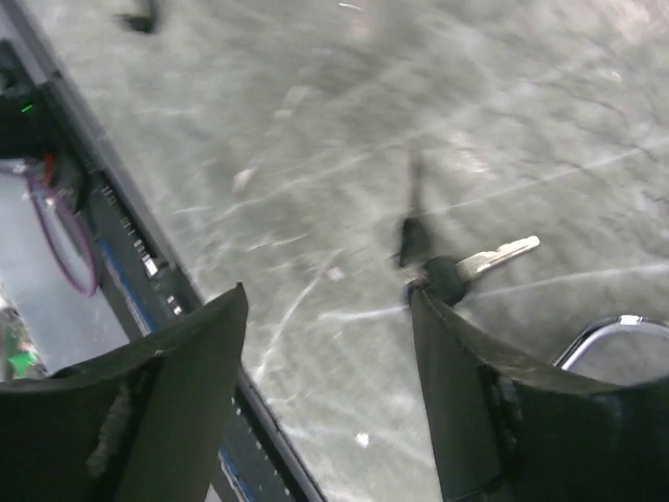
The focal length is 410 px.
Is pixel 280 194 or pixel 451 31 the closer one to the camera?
pixel 451 31

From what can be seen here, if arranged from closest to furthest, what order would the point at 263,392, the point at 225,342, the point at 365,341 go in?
the point at 225,342
the point at 365,341
the point at 263,392

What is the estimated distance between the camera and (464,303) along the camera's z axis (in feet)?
0.612

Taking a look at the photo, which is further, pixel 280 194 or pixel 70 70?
pixel 70 70

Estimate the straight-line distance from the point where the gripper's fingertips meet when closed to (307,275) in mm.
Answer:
97

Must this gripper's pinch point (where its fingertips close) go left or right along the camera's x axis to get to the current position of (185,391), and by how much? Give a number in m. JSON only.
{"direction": "left", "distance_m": 0.030}

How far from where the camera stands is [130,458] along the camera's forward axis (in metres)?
0.069

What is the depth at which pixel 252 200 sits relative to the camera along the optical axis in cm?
25.9

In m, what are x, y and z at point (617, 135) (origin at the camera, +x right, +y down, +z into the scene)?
(0.092, -0.038, 0.136)

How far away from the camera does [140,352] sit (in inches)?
3.44

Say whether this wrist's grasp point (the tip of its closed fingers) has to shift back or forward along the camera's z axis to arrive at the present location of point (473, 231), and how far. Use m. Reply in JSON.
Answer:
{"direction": "forward", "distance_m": 0.026}

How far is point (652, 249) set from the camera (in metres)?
0.138

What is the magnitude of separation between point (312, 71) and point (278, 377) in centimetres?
20.0

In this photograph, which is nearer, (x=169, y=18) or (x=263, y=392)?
(x=169, y=18)

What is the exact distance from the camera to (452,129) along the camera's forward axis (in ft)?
0.558

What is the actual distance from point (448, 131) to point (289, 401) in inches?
8.35

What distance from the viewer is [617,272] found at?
146 mm

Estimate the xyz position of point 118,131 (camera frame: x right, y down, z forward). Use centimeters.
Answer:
(-18.8, -9.9, 34.2)

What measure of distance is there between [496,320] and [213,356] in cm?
12.3

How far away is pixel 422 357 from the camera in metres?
0.126

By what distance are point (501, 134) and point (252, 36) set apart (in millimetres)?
148

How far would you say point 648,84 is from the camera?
12.8 centimetres

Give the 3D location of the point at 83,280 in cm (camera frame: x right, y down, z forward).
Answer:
(-30.0, 3.7, 47.2)

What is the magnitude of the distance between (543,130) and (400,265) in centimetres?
8.6

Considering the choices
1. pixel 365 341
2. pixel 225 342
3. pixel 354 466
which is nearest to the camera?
pixel 225 342

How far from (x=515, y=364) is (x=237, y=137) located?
218 mm

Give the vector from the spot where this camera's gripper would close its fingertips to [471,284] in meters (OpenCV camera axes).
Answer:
(0.062, -0.003, 0.031)
